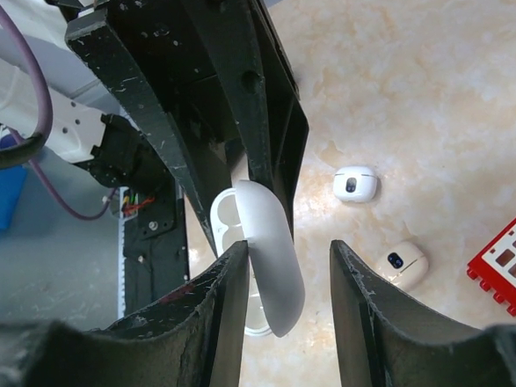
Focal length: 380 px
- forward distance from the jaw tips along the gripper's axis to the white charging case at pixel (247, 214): 0.010 metres
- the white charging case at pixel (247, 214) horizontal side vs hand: Left
